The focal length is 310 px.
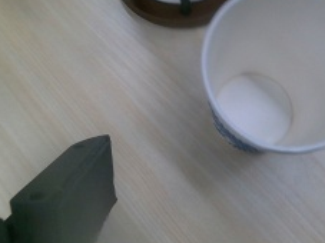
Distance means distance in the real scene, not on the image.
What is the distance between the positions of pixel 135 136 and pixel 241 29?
0.335ft

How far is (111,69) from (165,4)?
0.06 m

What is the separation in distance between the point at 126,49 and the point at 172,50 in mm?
33

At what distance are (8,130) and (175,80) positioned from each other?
0.12 m

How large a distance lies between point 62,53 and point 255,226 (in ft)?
0.60

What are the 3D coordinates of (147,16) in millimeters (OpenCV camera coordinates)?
(-9, -75, 229)

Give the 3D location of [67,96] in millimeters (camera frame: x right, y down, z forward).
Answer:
(-65, -17, 230)

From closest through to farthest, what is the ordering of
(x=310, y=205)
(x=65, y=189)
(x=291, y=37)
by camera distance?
(x=65, y=189) < (x=291, y=37) < (x=310, y=205)

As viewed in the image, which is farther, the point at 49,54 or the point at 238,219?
the point at 49,54

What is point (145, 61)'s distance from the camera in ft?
0.76

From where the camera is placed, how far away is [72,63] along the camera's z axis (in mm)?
235

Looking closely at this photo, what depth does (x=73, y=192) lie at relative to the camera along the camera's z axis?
7.2 cm

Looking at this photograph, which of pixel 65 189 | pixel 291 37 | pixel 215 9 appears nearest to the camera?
pixel 65 189

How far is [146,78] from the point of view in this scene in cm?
22.7

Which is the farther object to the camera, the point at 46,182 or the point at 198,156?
the point at 198,156

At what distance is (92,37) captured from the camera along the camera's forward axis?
0.24 metres

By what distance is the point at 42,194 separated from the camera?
69mm

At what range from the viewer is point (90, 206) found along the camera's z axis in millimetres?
80

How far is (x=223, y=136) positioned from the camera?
0.21 meters

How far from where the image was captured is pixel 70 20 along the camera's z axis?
0.24m

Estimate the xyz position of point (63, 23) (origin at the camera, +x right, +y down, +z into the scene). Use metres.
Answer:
(-0.071, -0.072, 0.242)

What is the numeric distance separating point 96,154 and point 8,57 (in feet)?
0.62
